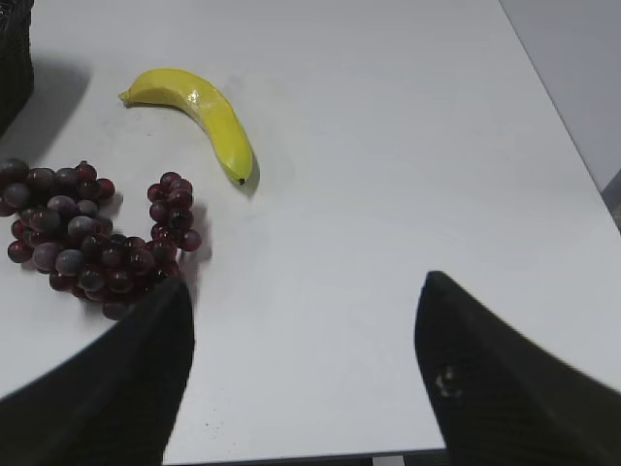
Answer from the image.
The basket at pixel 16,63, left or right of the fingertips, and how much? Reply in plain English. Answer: Looks like 25.3 cm to the left.
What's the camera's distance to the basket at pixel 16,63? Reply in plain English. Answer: Maybe 42.7 cm.
